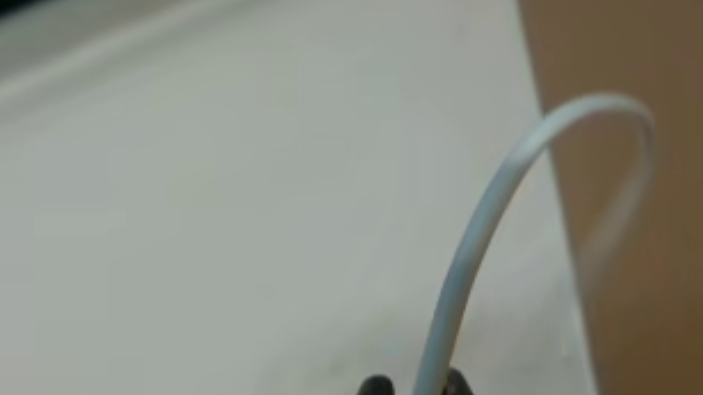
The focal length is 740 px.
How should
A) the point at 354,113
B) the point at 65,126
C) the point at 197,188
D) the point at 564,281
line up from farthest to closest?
1. the point at 564,281
2. the point at 354,113
3. the point at 197,188
4. the point at 65,126

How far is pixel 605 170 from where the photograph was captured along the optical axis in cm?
40.2

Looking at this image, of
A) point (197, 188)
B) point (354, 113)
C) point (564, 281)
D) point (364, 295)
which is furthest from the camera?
point (564, 281)

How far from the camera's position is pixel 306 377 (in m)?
0.408

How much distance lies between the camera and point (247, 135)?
1.152 feet

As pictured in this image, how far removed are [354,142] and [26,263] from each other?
0.161 metres

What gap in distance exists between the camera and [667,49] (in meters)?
0.322

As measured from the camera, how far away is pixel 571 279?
0.485m

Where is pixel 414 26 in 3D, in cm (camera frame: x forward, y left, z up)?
(37.7, -3.3, 8.8)

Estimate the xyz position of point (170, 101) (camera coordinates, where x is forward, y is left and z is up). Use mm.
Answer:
(330, 79, 42)

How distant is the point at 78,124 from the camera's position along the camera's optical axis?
31.4 centimetres

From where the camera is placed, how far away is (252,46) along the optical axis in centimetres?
34.1

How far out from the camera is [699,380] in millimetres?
412

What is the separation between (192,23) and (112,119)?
54mm

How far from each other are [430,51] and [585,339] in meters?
0.243

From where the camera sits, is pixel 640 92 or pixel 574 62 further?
pixel 574 62

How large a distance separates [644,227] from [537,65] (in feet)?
0.353

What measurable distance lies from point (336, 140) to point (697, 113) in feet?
0.561

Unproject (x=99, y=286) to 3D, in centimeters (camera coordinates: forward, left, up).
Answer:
(33.8, 11.2, -3.9)

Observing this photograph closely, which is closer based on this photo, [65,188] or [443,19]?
[65,188]

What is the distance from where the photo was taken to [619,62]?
1.162ft

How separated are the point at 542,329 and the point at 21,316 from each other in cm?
31.6

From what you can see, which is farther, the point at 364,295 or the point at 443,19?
the point at 364,295
